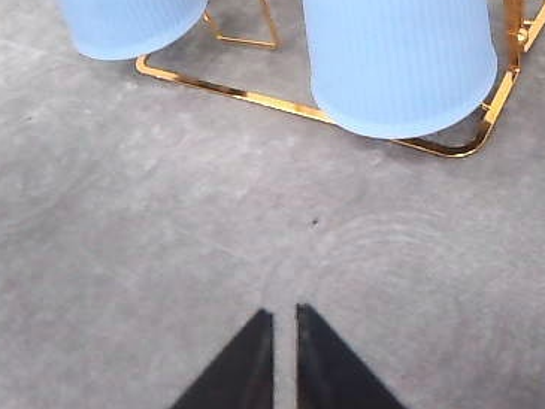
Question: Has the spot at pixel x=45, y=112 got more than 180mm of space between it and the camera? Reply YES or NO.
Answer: YES.

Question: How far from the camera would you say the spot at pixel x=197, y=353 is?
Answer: 295mm.

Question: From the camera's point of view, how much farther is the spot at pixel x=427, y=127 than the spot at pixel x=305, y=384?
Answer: 178mm.

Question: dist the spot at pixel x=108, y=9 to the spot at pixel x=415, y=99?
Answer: 175mm.

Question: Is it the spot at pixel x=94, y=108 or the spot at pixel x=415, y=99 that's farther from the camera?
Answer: The spot at pixel x=94, y=108.

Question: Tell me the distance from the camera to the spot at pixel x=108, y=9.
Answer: 350mm.

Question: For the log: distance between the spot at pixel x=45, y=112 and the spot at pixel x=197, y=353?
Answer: 214mm.

